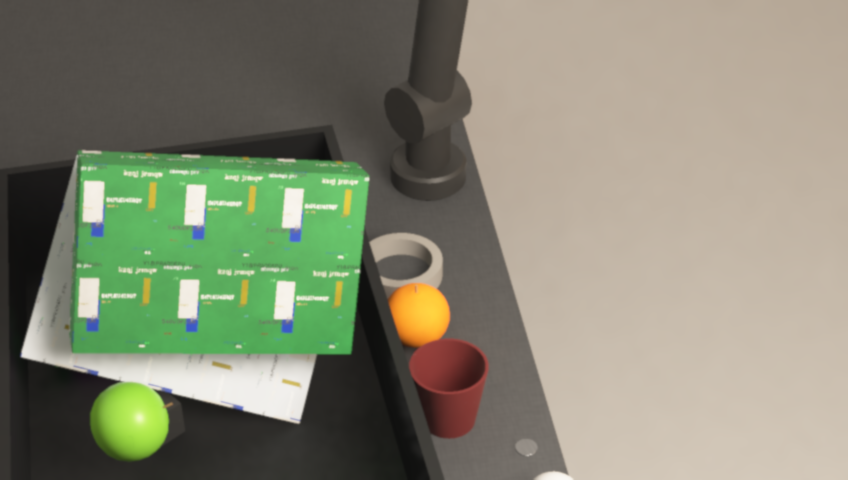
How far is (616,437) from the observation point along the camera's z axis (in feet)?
8.085

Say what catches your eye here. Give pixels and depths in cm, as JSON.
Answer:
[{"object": "coin", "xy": [526, 447], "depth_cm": 151.2}]

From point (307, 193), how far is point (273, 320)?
0.135 meters

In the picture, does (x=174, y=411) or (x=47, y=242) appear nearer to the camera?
(x=174, y=411)

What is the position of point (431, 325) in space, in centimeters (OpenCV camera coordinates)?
(0.8, 9.4, 159.2)

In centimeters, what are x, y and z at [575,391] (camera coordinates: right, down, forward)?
(26.7, 26.7, 255.0)

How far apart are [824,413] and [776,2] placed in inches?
55.79

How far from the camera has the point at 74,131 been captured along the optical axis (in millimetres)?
1964

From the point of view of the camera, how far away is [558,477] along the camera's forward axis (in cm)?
140.6

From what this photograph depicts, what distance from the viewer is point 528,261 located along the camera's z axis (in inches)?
111.23

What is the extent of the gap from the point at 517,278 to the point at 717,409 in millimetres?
481

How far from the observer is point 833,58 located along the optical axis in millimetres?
3391

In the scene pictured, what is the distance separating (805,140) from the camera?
3.136m

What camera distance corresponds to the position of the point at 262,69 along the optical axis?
2082 millimetres

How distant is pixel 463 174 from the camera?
6.060ft

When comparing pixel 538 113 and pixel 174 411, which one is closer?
pixel 174 411

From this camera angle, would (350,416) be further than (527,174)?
No

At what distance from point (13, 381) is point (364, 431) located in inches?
14.29
